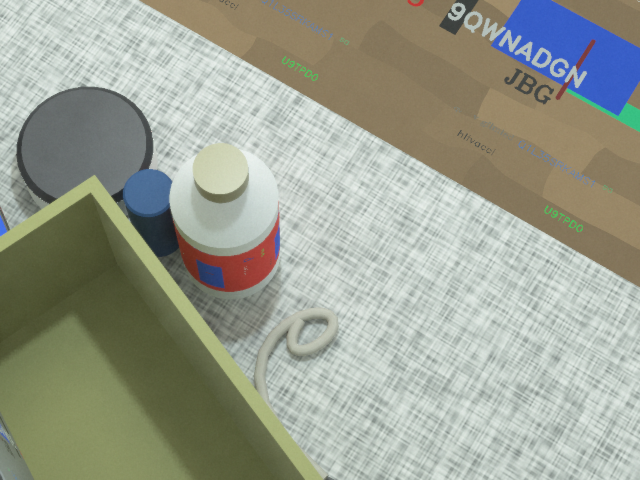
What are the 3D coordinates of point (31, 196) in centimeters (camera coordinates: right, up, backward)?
(-18.4, 2.8, -87.5)

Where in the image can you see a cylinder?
(151,210)

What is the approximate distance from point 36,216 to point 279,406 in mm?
193

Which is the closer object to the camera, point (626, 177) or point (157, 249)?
point (157, 249)

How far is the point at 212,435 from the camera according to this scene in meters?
0.82

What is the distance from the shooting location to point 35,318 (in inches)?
33.19

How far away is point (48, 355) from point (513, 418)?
28.5 cm

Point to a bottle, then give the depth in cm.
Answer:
(227, 221), 75.6 cm

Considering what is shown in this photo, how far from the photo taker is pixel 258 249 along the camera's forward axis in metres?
0.79

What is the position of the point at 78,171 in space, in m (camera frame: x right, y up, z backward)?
(-0.148, 0.042, -0.844)

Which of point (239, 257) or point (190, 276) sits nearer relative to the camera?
point (239, 257)

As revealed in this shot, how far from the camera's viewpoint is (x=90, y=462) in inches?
32.03

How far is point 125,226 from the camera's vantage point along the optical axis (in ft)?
2.43

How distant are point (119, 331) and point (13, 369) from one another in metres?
0.07

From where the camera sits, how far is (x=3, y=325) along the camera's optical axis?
2.689ft

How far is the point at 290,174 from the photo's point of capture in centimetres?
88.3

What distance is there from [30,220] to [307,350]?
19.1 centimetres

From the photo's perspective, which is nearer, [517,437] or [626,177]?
[517,437]

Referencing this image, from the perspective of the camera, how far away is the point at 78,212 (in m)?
0.76
